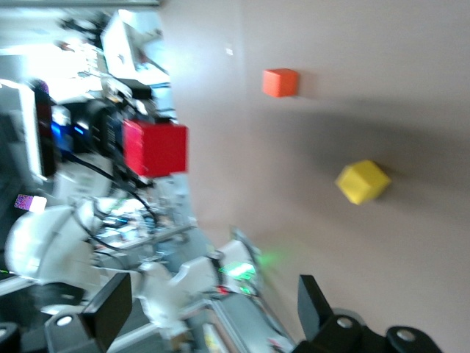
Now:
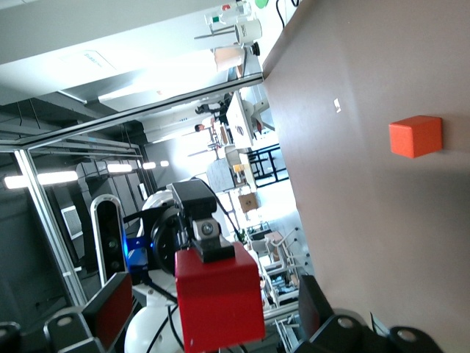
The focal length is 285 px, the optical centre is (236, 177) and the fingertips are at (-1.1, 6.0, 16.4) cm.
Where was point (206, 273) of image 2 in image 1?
[159, 128]
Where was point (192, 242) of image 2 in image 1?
[137, 117]
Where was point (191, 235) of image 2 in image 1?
[136, 112]
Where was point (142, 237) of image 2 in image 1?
[68, 126]
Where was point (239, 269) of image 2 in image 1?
[176, 128]
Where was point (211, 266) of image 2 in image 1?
[160, 125]
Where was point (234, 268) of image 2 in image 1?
[173, 128]
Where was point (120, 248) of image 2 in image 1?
[50, 129]
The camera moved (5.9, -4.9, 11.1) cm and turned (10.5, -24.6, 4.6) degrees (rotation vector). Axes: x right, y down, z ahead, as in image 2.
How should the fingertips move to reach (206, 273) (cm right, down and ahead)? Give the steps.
Same point in image 1: (159, 128)
Lens distortion: small
With the camera's turn undone = (159, 128) rotated by (-10.5, 24.6, -4.6) degrees = (283, 183)
Parallax in y = 183 - 273 = -90 px
Pixels from centre = 183 - 177 = 6 px
Depth = (focal length * move down - pixels from centre * move ahead) / parallax = (285 * (-4.9) - 6 * 11.1) / (-90) = (-1396.5 - 66.6) / (-90) = -1463.1 / (-90) = 16.3 cm
Right of the camera = (x - centre x) * depth / focal length = (206 - 236) * 16.3 / 285 = -1.7 cm
Down from the camera = (y - centre y) * depth / focal length = (273 - 177) * 16.3 / 285 = 5.5 cm
Offset = (right, down, depth) - fingertips = (-1.7, 5.5, 16.3) - (-1.1, 6.0, 16.4) = (-0.6, -0.5, -0.1) cm
Between the fingers? yes
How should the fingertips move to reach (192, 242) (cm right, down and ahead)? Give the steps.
Same point in image 1: (137, 117)
Lens distortion: small
With the camera's turn undone = (137, 117) rotated by (-10.5, 24.6, -4.6) degrees = (262, 175)
Parallax in x = 262 - 192 = 70 px
Pixels from centre = 262 - 236 = 26 px
Depth = (focal length * move right - pixels from centre * move ahead) / parallax = (285 * 5.9 - 26 * 11.1) / 70 = (1681.5 - 288.6) / 70 = 1392.9 / 70 = 19.9 cm
Right of the camera = (x - centre x) * depth / focal length = (192 - 236) * 19.9 / 285 = -3.1 cm
Down from the camera = (y - centre y) * depth / focal length = (242 - 177) * 19.9 / 285 = 4.5 cm
Offset = (right, down, depth) - fingertips = (-3.1, 4.5, 19.9) - (-1.1, 6.0, 16.4) = (-2.0, -1.5, 3.5) cm
Between the fingers? no
